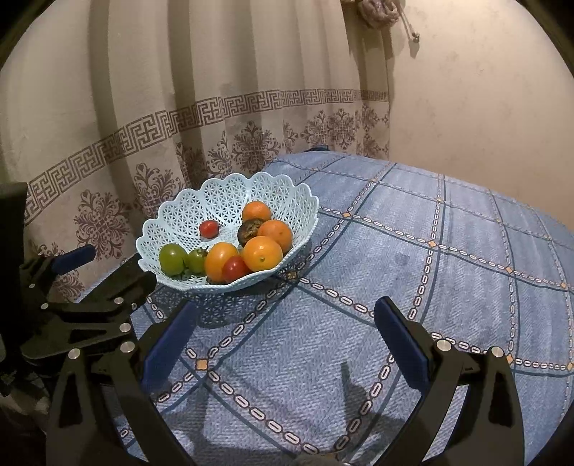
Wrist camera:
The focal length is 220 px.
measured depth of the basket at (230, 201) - 32.4 cm
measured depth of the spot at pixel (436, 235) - 24.4 cm
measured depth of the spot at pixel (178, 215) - 29.0 cm
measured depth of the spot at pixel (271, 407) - 12.4 cm
